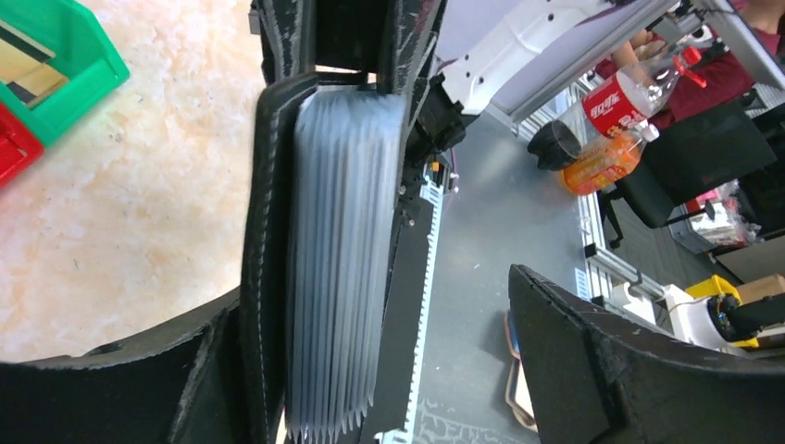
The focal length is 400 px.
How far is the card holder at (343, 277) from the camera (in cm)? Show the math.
Actual span ≈ 2.2 cm
Edges: (289, 262), (387, 270)
Apparent span = sqrt((387 - 289)^2 + (270 - 262)^2) = 98 px
Depth = focal length * actual span / apparent span = 400 * 2.2 / 98 = 9.0 cm
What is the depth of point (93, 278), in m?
0.348
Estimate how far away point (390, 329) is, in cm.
49.4
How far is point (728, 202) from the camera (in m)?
3.199
